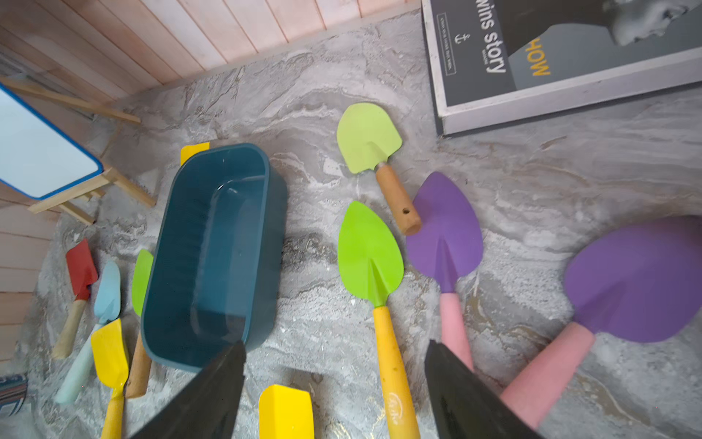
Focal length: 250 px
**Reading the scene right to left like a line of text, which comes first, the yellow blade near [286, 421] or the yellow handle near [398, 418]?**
the yellow handle

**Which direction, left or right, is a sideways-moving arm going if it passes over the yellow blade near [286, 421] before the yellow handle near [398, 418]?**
right

